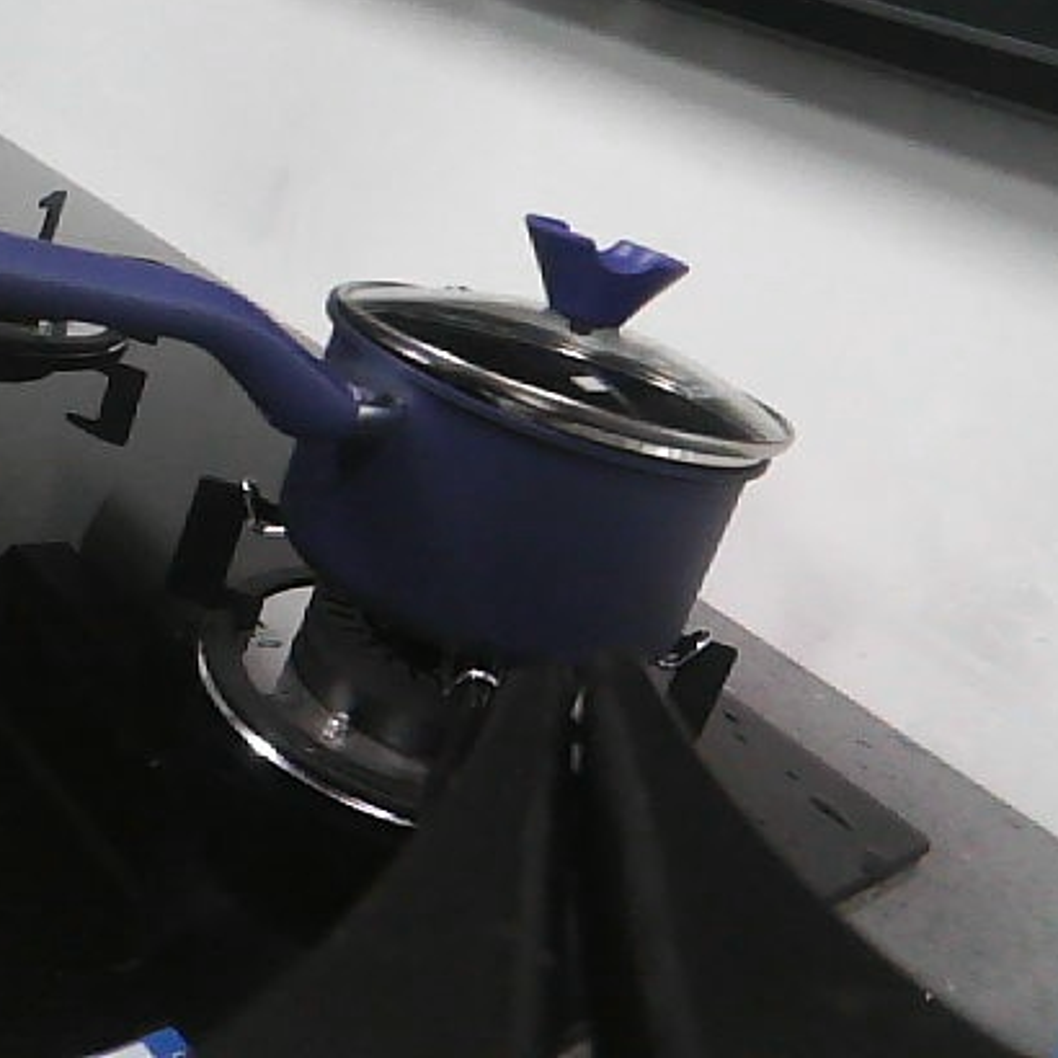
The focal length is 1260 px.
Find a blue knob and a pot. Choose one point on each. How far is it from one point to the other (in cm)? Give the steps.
Blue knob: at (605, 279), depth ≈ 45.0 cm
Pot: at (514, 517), depth ≈ 39.2 cm
Gap in the image plane ≈ 8.5 cm
Depth gap = 45.0 - 39.2 = 5.8 cm
Straight-line distance = sqrt(gap in the image plane^2 + depth gap^2) = sqrt(8.5^2 + 5.8^2) = 10.3 cm
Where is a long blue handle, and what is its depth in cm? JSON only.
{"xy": [11, 279], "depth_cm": 28.9}
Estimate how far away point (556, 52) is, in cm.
81.1
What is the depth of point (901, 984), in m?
0.066
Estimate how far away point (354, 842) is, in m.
0.399
